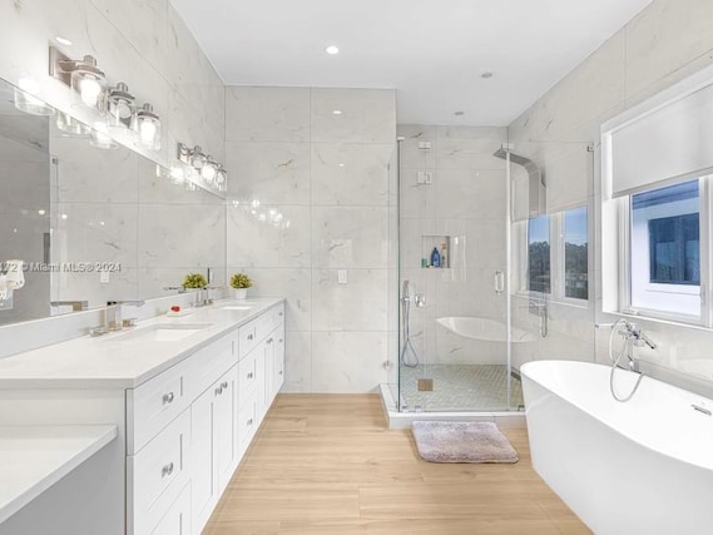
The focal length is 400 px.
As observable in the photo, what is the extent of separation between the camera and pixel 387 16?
2676 mm

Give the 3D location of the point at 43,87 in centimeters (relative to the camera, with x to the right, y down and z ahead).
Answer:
(-119, -69, 152)

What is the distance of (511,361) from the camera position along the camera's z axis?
323 centimetres

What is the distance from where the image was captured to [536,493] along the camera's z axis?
2.16 meters

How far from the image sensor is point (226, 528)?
73.7 inches

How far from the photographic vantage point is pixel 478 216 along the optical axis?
3152 mm

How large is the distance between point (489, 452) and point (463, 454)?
173 mm

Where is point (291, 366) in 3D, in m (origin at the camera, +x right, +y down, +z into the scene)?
(-0.60, 0.91, 3.65)

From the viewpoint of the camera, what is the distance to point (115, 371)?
3.70ft

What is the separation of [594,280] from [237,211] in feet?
9.82

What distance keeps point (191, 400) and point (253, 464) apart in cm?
119

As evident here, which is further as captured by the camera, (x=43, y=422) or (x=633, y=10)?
(x=633, y=10)

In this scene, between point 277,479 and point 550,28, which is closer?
point 277,479

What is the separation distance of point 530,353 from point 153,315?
274 cm

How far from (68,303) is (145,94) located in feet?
4.33

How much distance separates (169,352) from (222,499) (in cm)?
118

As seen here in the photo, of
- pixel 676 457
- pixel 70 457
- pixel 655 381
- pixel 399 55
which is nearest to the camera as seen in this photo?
pixel 70 457

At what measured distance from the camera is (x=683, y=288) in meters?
2.35

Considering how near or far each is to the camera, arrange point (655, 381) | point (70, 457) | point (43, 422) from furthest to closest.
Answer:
point (655, 381) → point (43, 422) → point (70, 457)

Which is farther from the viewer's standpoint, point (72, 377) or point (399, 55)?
point (399, 55)

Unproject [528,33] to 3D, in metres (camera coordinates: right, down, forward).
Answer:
(1.23, -1.67, 2.83)

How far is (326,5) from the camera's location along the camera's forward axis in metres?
2.57

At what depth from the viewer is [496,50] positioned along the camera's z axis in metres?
3.07
